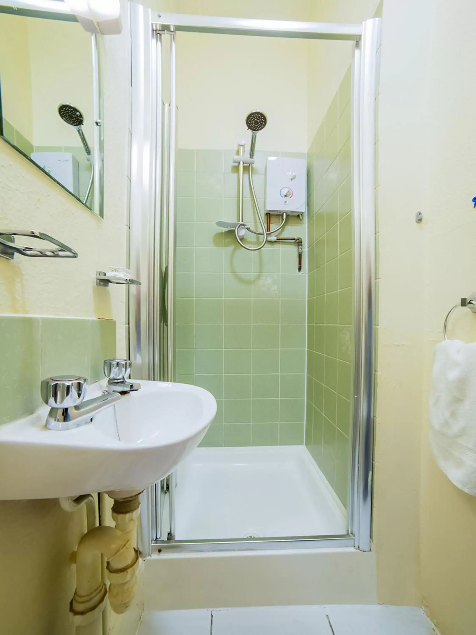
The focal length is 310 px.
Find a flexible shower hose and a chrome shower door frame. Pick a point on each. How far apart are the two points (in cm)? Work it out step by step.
Flexible shower hose: pixel (259, 218), depth ≈ 162.4 cm
Chrome shower door frame: pixel (163, 247), depth ≈ 103.3 cm
Gap across the image ≈ 45.4 cm
Depth gap = 162.4 - 103.3 = 59.1 cm
Distance = √(gap across the image² + depth gap²) = √(45.4² + 59.1²) = 74.5 cm
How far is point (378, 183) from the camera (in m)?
0.990
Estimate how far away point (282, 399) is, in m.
1.658
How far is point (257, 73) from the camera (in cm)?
163.3
